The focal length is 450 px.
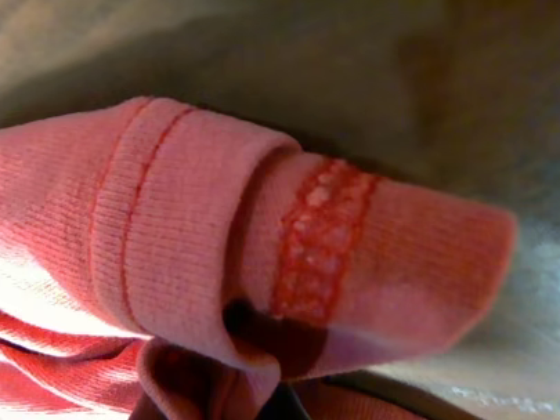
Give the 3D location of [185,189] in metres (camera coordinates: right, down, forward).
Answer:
(-0.013, -0.003, 0.063)

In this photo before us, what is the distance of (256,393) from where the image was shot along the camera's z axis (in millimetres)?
72

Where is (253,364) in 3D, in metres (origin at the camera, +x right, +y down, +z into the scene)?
(-0.004, 0.024, 0.070)

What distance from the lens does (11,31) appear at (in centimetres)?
6.7

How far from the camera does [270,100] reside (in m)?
0.06

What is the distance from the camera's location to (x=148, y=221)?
0.06 metres

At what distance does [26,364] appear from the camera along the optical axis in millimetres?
121

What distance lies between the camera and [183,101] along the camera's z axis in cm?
6.6

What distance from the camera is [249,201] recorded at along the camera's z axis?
0.06 m

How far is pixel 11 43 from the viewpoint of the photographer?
6.9 centimetres

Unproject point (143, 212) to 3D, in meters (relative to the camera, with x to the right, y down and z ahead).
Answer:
(-0.020, 0.000, 0.064)

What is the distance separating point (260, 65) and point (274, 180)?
0.050 ft

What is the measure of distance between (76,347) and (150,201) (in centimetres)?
6.6

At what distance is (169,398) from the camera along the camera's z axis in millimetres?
66
